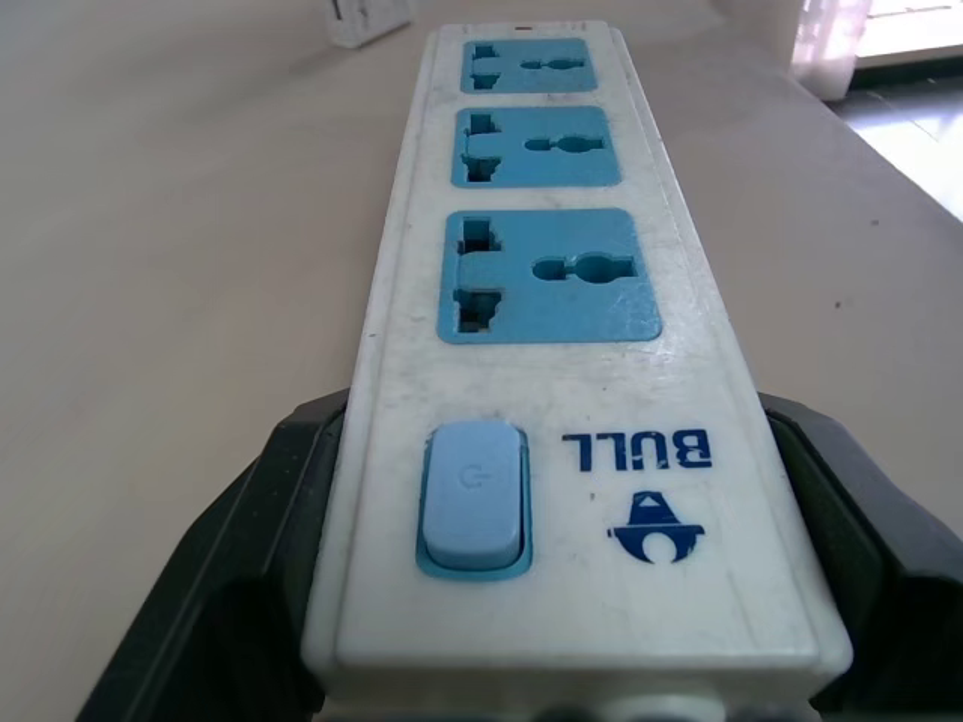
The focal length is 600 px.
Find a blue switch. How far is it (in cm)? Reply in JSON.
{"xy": [474, 498], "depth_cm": 6.5}
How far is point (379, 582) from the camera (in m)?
0.062
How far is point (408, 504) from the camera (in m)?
0.067
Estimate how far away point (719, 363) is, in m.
0.079
